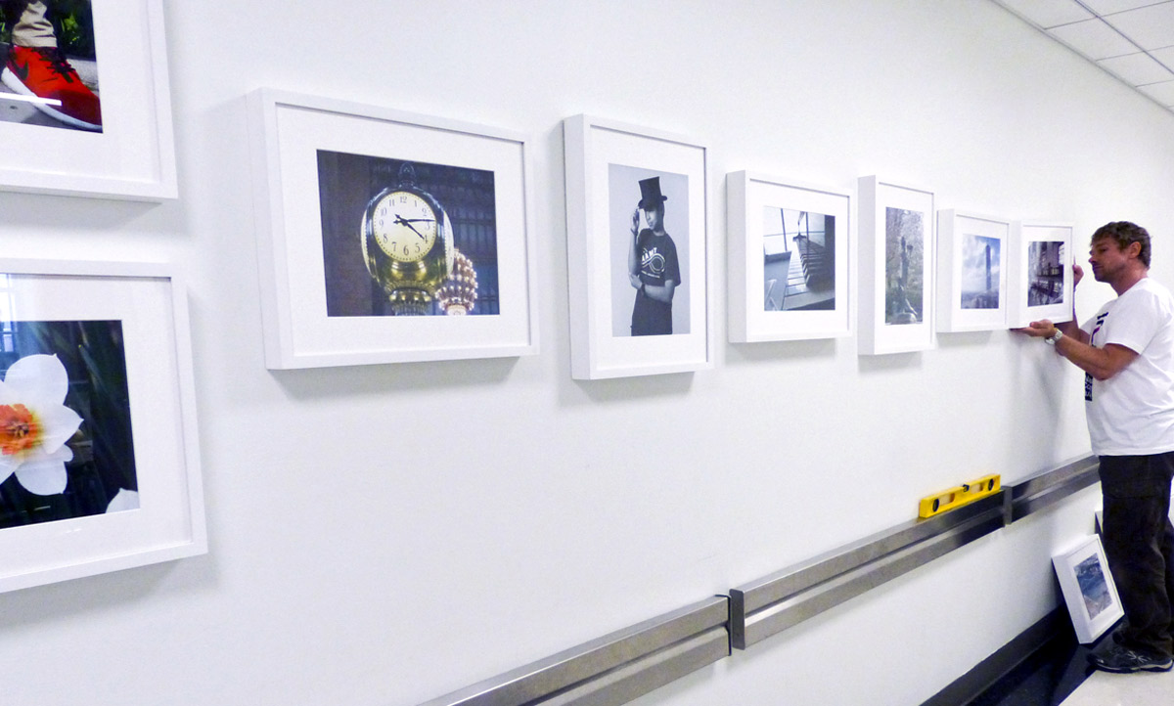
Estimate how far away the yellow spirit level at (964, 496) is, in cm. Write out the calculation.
Endpoints: (918, 510), (999, 482)
Actual size ≈ 29.0 cm
Size in pixels = √((999 - 918)² + (510 - 482)²) = 86 px
Focal length ≈ 710 px
Depth = focal length · actual size / size in pixels = 710 · 29.0 / 86 = 239.4 cm
